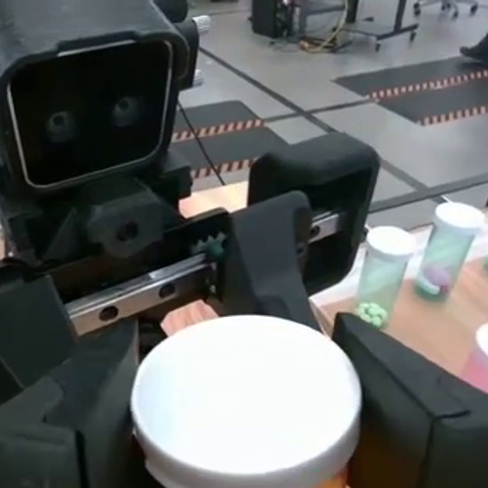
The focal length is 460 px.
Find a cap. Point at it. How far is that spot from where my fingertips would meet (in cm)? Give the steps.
Where the fingertips would meet: at (224, 337), depth ≈ 10.9 cm
Cap: at (246, 393), depth ≈ 8.0 cm
Ahead = object depth - fingertip depth = 8.0 - 10.9 = -2.9 cm
Right of the fingertips ≈ 0.1 cm
Down from the fingertips ≈ 0.5 cm
Distance = sqrt(ahead^2 + right^2 + down^2) = sqrt((-2.9)^2 + 0.1^2 + 0.5^2) = 2.9 cm
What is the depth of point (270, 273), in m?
0.13
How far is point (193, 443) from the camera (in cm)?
7.4
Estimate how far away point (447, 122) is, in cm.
255.1
